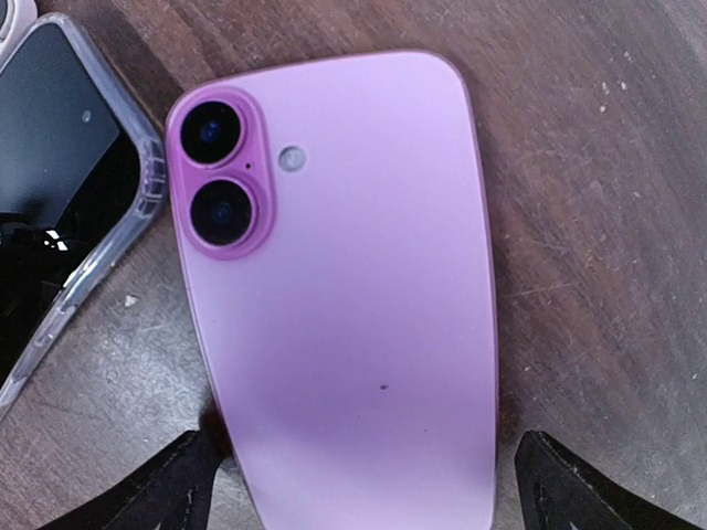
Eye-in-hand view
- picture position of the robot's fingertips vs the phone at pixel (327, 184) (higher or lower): lower
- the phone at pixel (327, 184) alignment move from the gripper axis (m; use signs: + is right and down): (-0.008, -0.071)
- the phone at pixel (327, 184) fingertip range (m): 0.073
